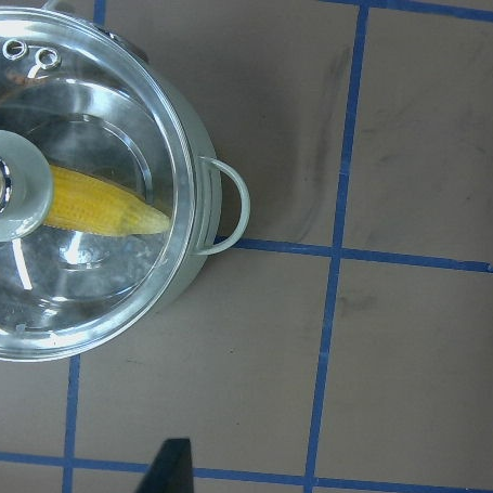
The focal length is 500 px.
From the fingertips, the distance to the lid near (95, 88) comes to 34 centimetres.
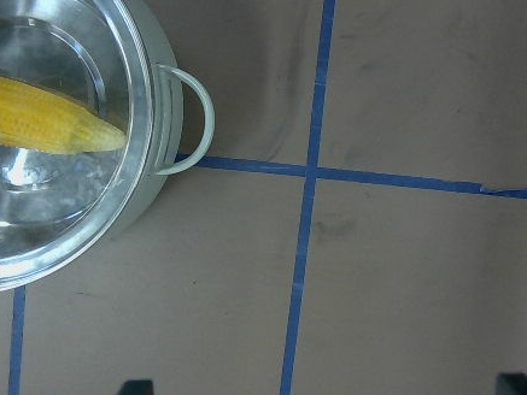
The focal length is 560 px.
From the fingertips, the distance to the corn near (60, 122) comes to 30 centimetres.
